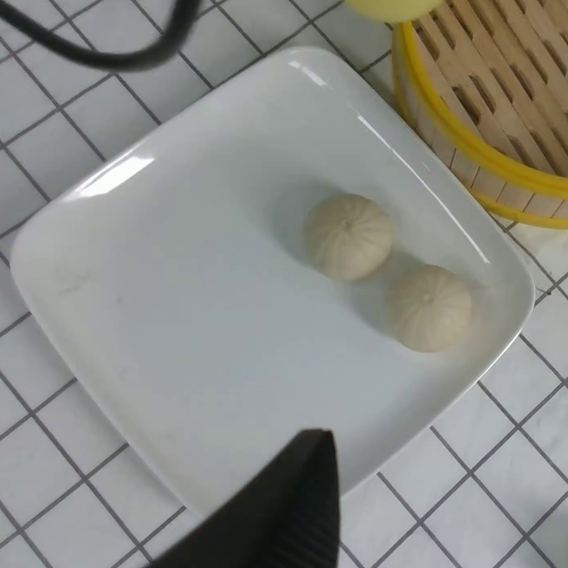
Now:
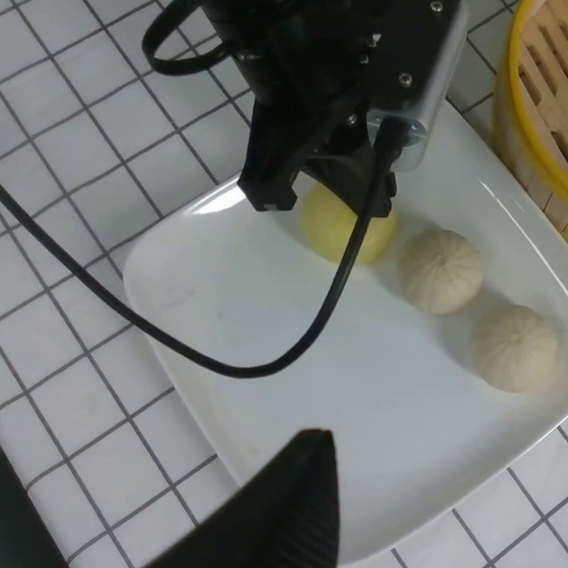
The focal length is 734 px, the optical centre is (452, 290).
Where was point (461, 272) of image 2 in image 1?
[368, 235]
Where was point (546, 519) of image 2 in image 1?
[472, 473]
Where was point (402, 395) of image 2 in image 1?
[318, 365]
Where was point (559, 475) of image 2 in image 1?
[482, 428]
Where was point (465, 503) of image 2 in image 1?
[389, 465]
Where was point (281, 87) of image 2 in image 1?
moved
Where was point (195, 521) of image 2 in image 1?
[112, 512]
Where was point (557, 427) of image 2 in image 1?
[477, 382]
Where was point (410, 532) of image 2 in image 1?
hidden
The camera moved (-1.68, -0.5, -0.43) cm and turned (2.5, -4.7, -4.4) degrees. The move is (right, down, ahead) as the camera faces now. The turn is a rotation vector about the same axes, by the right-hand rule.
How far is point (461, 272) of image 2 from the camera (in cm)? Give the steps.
Same point in image 1: (368, 235)
Lens distortion: small
Corrected for the turn = (368, 235) rotated by (-2.5, 4.7, 4.4) degrees = (432, 263)
Shift in x = 432 - 461 = -29 px
Pixels from centre = 432 - 452 = -20 px
Depth = (focal length × move right - pixels from centre × move ahead) / shift = (734 × (-1.68) - (-20) × (-0.43)) / (-29) = (-1233.12 - 8.6) / (-29) = -1241.72 / (-29) = 42.8 cm
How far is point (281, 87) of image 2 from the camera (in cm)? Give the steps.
Same point in image 1: it moved, so can't triangulate
Depth by eye ≈ 33.3 cm
